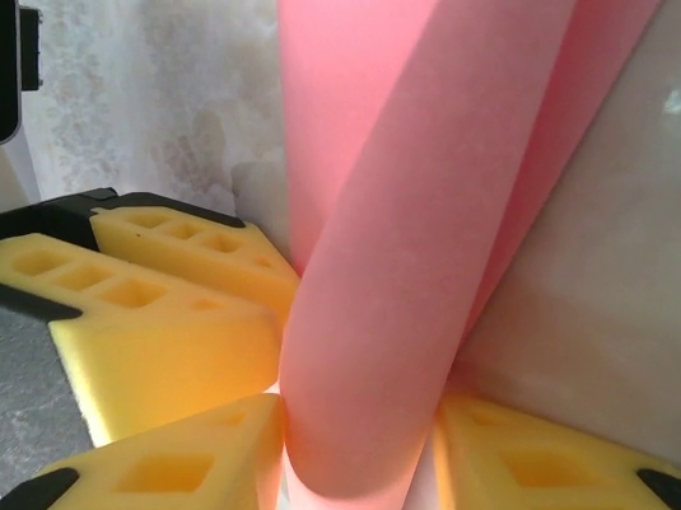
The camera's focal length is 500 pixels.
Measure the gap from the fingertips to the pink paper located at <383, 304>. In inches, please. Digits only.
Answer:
1.2
